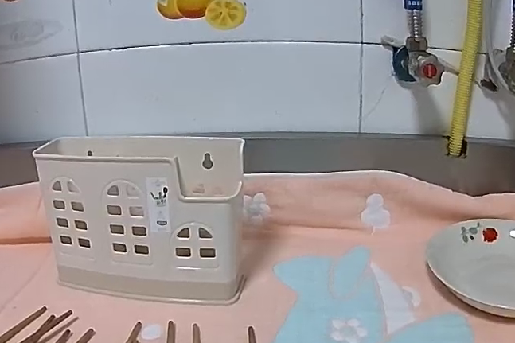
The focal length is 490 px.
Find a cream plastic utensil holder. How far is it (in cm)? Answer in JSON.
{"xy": [145, 214], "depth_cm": 43.3}
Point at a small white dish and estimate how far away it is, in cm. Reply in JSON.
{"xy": [507, 268], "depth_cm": 44.9}
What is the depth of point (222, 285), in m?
0.453
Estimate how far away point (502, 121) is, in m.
0.511
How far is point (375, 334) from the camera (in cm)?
39.8
